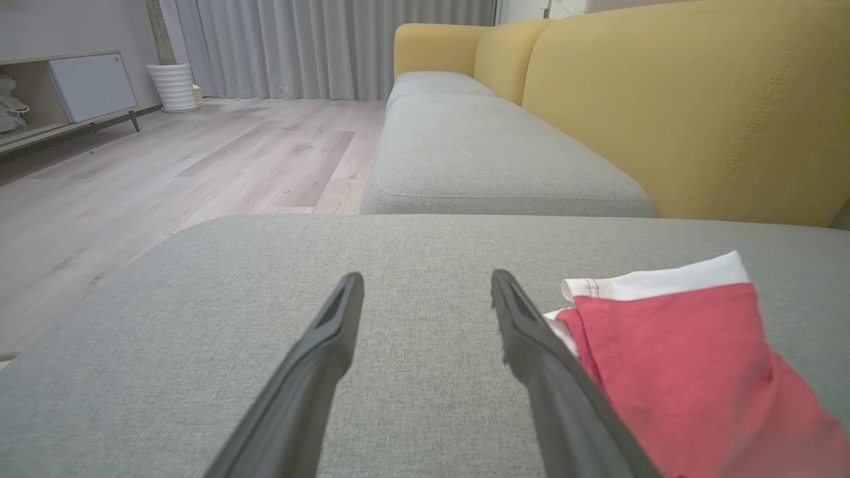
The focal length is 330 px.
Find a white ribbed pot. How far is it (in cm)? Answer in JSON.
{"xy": [172, 75], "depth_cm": 255.3}
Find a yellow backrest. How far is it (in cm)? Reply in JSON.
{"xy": [694, 87], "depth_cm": 56.7}
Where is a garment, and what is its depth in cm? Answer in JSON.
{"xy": [721, 413], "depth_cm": 13.9}
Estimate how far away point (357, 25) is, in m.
3.101
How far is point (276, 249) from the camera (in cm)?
33.8
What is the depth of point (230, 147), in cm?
187.2
